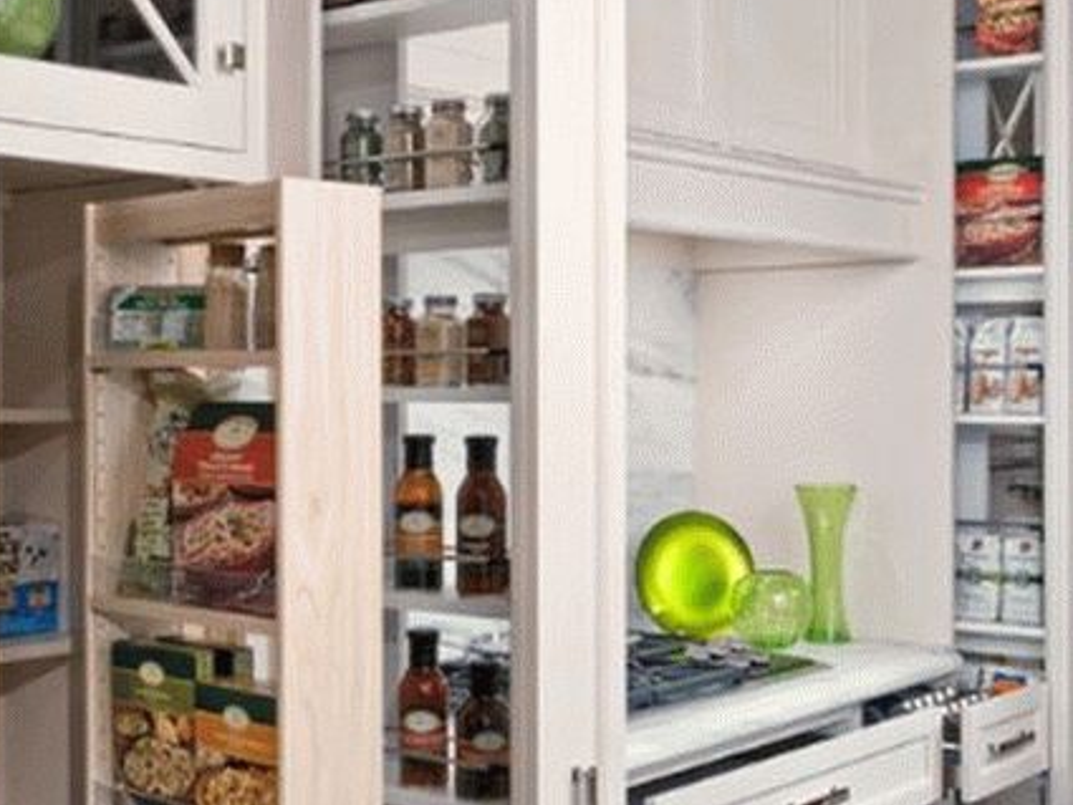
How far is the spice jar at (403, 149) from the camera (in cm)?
220.1
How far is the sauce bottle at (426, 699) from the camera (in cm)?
227.7
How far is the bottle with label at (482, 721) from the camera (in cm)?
218.9
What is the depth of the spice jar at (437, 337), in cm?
221.1
